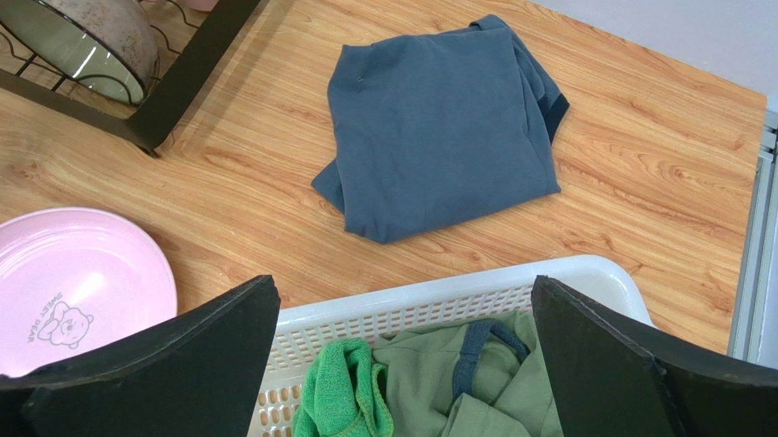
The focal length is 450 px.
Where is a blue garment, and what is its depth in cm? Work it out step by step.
Location: (448, 103)
Edge pixels: (417, 36), (457, 222)
Size in pixels = sqrt((457 - 417)^2 + (222 - 36)^2) = 190 px
Actual size: about 19.9 cm
Distance from the camera = focal length * actual size / size in pixels = 450 * 19.9 / 190 = 47.1 cm
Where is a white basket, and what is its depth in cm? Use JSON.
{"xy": [491, 292], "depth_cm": 32.7}
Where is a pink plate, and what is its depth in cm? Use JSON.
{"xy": [73, 288], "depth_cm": 38.4}
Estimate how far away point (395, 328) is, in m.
0.35
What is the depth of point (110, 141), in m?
0.44
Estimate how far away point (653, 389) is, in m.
0.08
